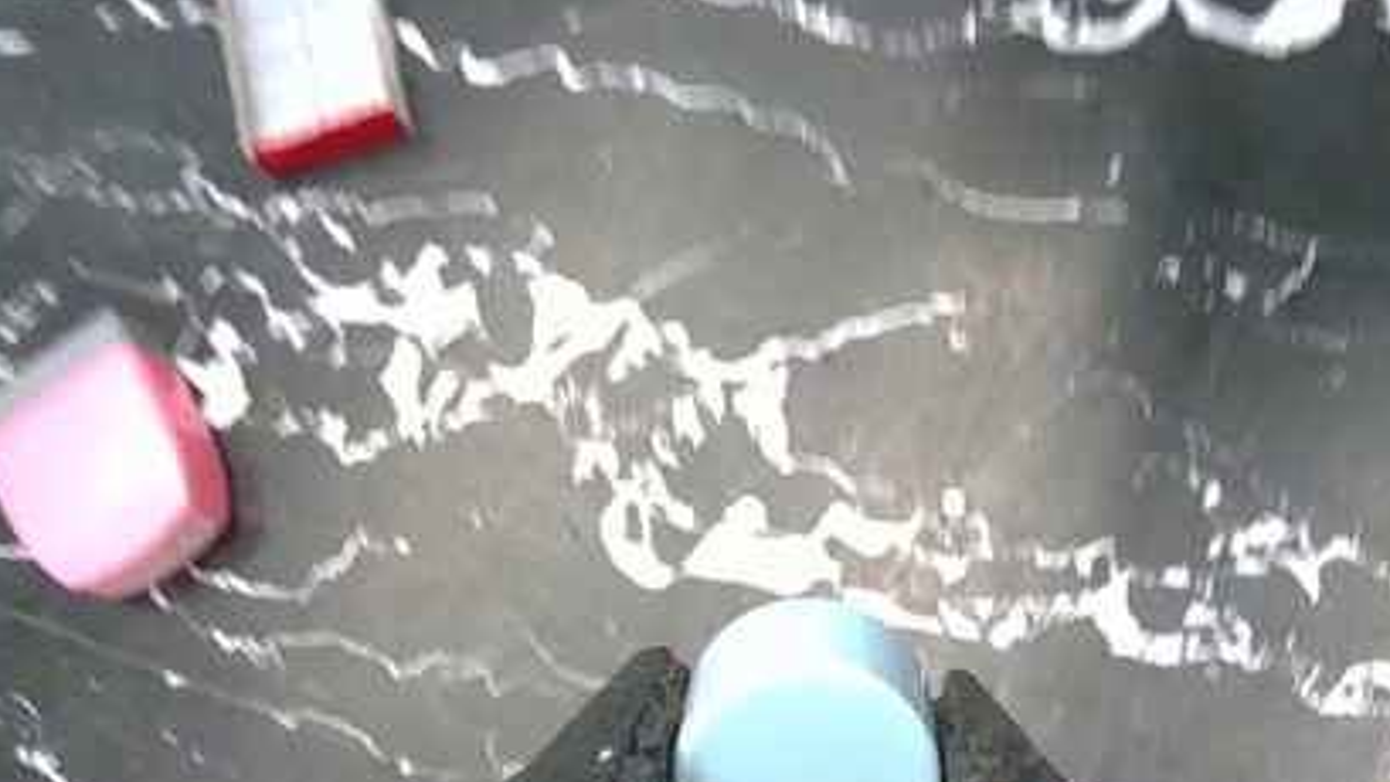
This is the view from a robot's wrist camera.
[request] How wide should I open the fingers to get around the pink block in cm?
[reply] 4.6 centimetres
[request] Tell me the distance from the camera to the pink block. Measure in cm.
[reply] 31.6 centimetres
